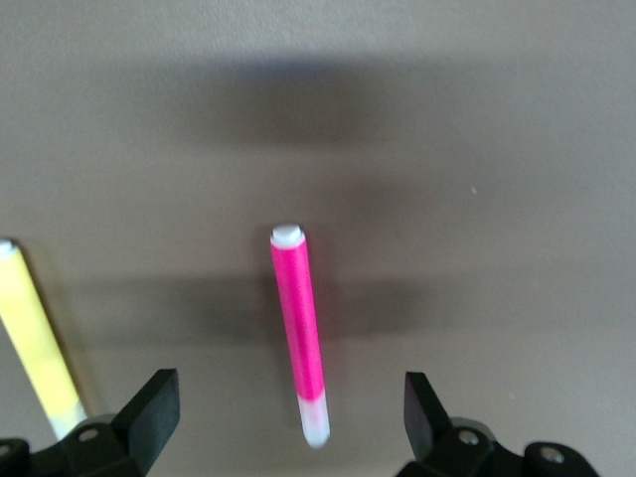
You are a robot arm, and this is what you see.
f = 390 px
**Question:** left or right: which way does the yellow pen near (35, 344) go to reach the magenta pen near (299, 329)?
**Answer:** Right.

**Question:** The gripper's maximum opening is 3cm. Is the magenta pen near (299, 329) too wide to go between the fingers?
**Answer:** No.

